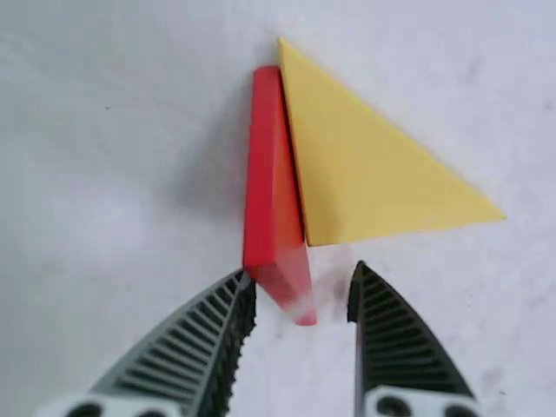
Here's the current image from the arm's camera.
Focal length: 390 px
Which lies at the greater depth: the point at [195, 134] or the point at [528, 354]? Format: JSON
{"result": "point at [528, 354]"}
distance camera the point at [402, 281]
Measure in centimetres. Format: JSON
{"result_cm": 14.2}
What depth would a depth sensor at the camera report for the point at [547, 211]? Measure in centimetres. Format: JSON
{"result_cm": 13.1}
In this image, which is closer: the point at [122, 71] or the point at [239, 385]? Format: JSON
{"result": "point at [122, 71]"}
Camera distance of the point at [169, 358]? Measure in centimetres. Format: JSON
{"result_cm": 8.9}
